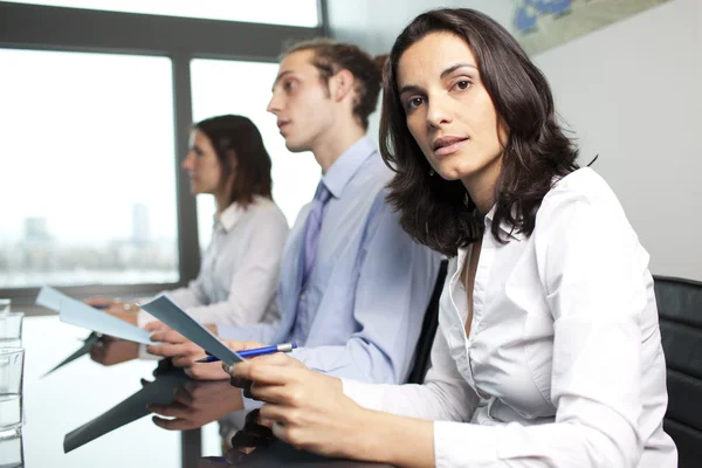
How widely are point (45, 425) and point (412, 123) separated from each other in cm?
75

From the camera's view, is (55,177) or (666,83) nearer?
(666,83)

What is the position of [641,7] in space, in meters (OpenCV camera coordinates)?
(0.97, -0.75, 2.11)

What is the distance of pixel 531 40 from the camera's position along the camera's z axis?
268cm

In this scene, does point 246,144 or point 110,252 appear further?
point 110,252

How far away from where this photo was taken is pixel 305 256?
1.68 meters

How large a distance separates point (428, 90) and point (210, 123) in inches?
83.3

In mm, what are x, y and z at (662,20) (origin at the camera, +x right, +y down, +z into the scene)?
(1000, -685, 2029)

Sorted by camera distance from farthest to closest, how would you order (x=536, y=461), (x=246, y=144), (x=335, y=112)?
(x=246, y=144) → (x=335, y=112) → (x=536, y=461)

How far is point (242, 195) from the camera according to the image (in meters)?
2.79

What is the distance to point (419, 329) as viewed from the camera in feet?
4.38

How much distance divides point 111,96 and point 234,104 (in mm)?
924

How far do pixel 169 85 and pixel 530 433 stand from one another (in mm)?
4698

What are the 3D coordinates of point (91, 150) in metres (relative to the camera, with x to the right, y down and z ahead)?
(-1.90, -0.61, 4.64)

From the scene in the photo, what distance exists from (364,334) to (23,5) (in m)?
4.48

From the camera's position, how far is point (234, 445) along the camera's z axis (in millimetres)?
773

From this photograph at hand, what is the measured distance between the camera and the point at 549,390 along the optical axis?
2.76 ft

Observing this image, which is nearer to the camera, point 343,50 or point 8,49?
point 343,50

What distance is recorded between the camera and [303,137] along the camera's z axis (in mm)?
1823

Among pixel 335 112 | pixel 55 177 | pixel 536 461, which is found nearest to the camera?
pixel 536 461

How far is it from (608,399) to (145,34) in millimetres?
4836

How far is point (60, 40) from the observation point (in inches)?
183

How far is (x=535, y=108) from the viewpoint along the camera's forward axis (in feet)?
3.31
